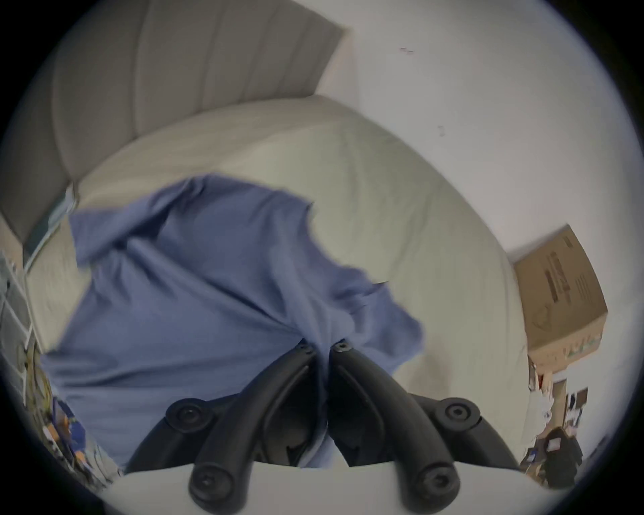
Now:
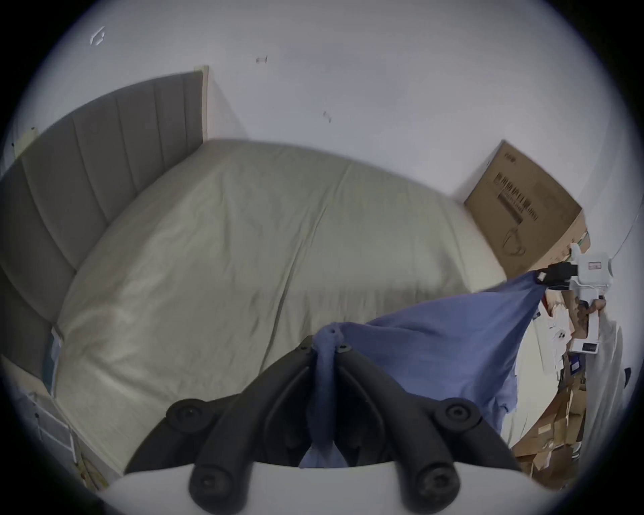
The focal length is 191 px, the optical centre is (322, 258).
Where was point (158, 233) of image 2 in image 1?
[270, 145]
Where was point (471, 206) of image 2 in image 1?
[518, 269]
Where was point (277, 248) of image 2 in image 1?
[398, 224]
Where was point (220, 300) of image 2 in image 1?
[342, 248]
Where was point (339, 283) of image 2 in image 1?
[441, 283]
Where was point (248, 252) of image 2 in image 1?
[373, 214]
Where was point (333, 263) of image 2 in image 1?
[438, 263]
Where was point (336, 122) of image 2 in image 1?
[446, 140]
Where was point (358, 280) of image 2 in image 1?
[451, 288]
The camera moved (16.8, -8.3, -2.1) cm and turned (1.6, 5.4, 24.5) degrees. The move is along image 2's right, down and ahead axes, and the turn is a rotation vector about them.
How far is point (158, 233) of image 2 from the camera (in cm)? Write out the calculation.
Same point in image 1: (270, 145)
Lens distortion: too large to triangulate
Estimated depth ≈ 32.8 cm
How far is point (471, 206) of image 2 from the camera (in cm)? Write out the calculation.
Same point in image 1: (518, 269)
Lens distortion: too large to triangulate
Estimated depth ≈ 88.0 cm
